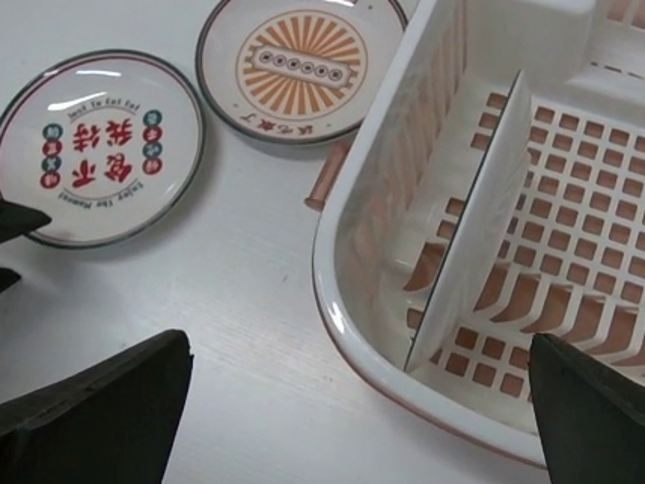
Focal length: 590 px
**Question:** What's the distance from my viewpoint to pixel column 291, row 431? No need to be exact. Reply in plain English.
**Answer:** The distance between the lens and pixel column 291, row 431 is 45cm.

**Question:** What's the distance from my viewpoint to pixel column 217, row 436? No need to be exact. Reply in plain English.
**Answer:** The distance between the lens and pixel column 217, row 436 is 46cm.

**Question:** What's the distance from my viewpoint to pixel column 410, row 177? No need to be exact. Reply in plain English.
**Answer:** The distance between the lens and pixel column 410, row 177 is 44cm.

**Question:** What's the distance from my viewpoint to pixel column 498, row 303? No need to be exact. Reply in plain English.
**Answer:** The distance between the lens and pixel column 498, row 303 is 42cm.

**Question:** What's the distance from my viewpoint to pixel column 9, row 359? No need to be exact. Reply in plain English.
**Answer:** The distance between the lens and pixel column 9, row 359 is 51cm.

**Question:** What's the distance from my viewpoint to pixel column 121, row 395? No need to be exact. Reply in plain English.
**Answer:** The distance between the lens and pixel column 121, row 395 is 11cm.

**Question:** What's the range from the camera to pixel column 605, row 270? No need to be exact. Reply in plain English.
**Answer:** From the viewpoint of this photo, pixel column 605, row 270 is 45cm away.

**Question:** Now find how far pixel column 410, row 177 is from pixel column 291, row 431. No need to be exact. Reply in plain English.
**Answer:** The distance of pixel column 291, row 431 from pixel column 410, row 177 is about 21cm.

